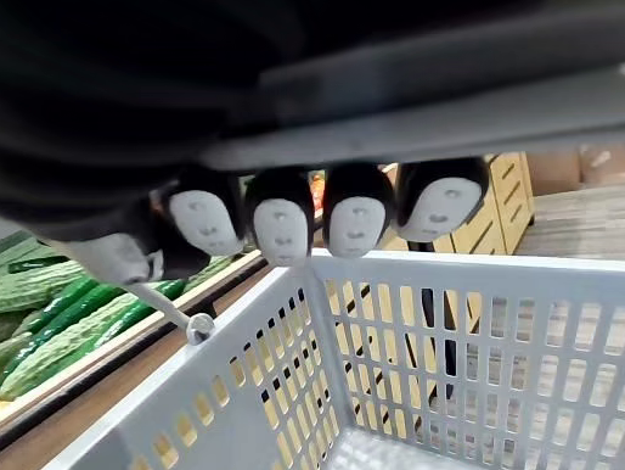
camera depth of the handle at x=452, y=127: 6.0 cm
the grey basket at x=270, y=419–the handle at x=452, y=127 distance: 25.4 cm
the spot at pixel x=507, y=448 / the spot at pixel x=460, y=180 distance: 30.3 cm
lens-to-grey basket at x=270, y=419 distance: 25.8 cm
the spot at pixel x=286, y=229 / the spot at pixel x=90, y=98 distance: 4.4 cm
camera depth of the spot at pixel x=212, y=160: 7.2 cm
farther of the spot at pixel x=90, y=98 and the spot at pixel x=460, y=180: the spot at pixel x=460, y=180
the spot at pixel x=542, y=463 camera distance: 26.8 cm
